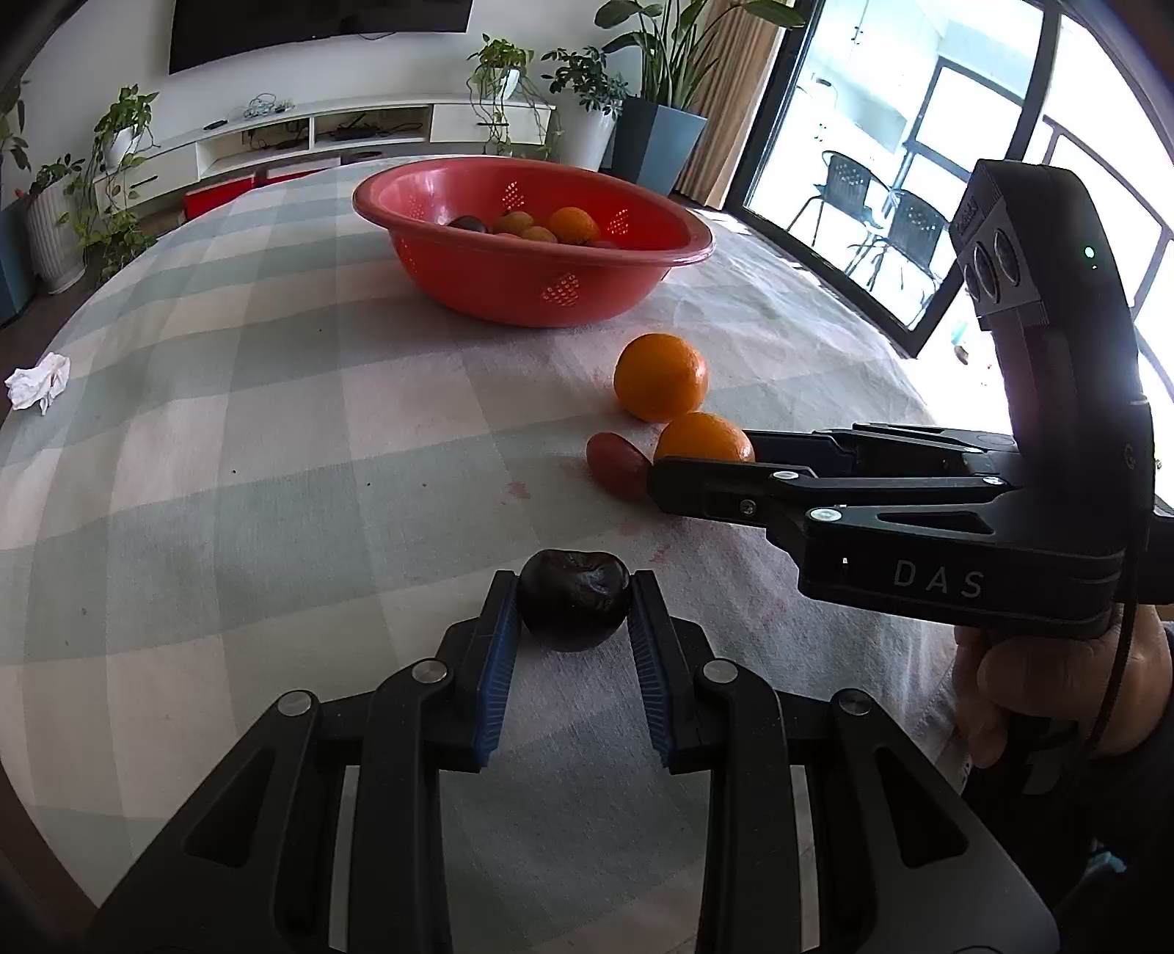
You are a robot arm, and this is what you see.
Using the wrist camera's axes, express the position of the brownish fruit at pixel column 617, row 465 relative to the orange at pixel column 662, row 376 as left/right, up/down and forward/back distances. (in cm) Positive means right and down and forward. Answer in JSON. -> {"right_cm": -2.0, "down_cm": 3.6, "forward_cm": -1.4}
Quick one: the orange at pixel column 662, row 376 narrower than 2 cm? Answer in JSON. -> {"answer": false}
